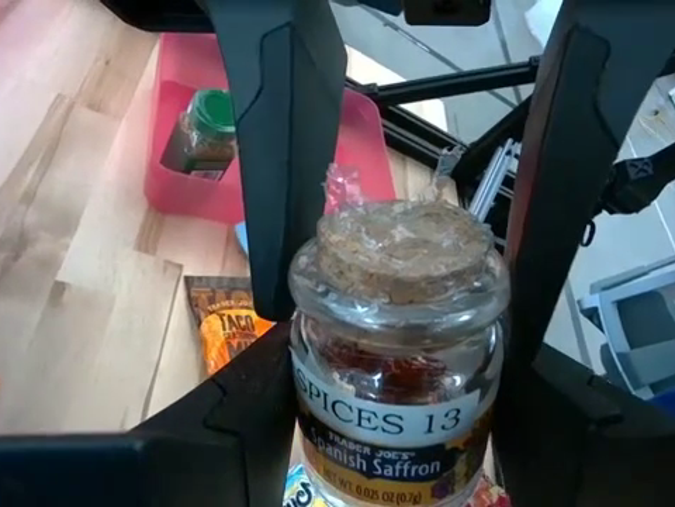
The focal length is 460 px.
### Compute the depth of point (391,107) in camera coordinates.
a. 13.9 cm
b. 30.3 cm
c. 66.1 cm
c

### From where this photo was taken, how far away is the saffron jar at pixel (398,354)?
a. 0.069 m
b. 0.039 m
a

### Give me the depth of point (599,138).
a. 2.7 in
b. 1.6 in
a

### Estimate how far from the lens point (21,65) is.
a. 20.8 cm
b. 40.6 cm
b

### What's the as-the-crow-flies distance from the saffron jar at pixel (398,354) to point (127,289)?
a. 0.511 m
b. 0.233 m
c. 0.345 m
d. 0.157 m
c

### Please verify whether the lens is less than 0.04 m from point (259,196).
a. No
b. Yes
a

